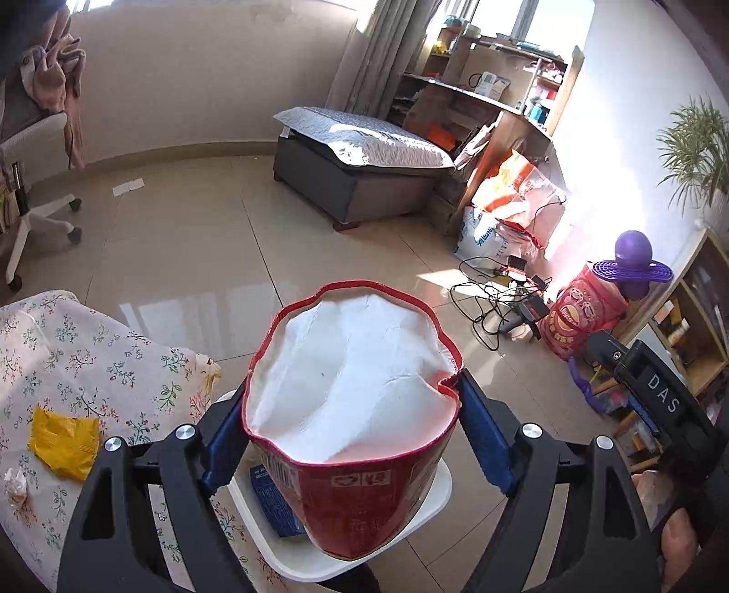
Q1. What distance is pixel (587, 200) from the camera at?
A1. 85.4 centimeters

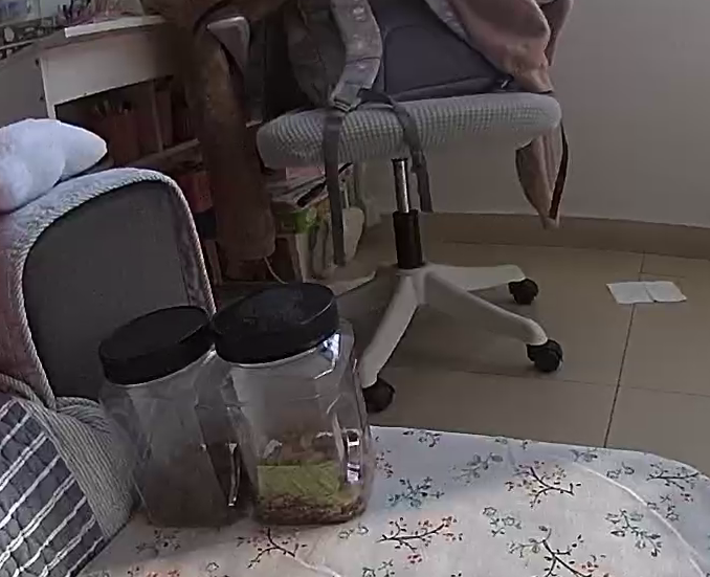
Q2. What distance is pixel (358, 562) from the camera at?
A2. 42.3 centimeters

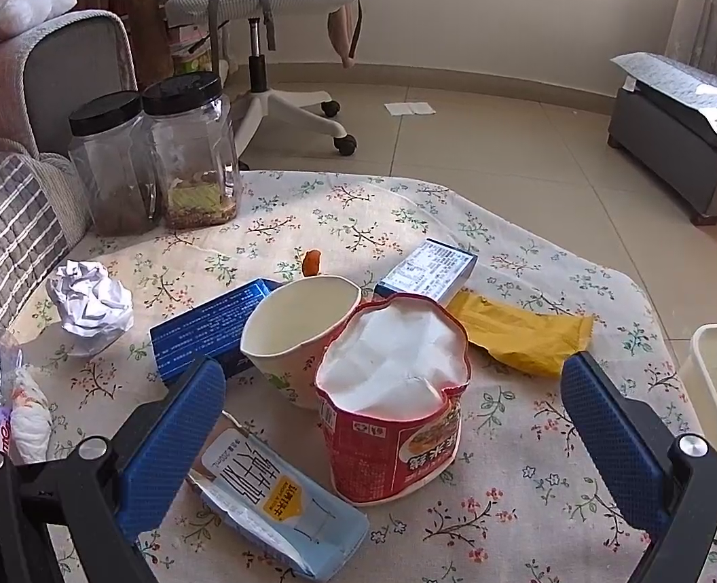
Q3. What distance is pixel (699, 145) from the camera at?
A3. 81.8 centimeters

